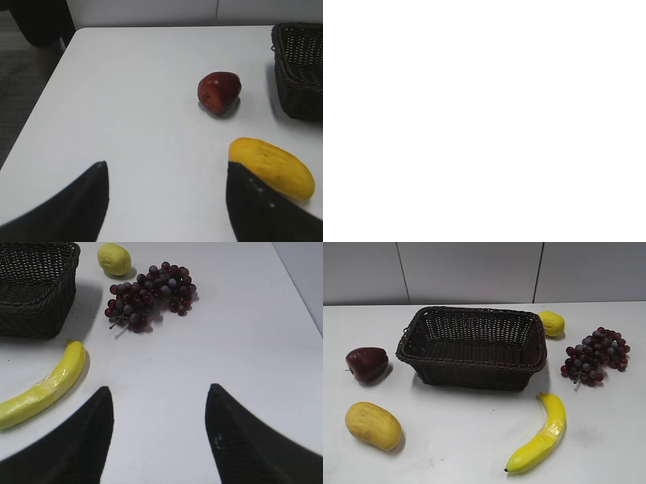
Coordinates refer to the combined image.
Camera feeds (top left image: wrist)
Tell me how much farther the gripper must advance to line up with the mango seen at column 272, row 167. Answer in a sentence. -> The mango seen at column 272, row 167 lies ahead of the gripper tips, along the gripper axis, by 190 millimeters.
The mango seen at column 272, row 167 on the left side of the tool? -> no
